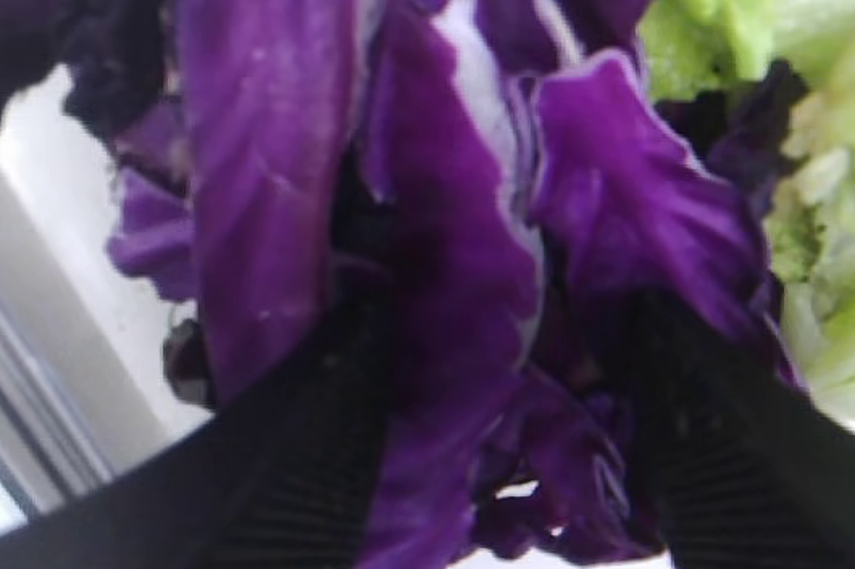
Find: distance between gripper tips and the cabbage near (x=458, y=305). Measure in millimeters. The fingertips are 14mm from the cabbage near (x=458, y=305).
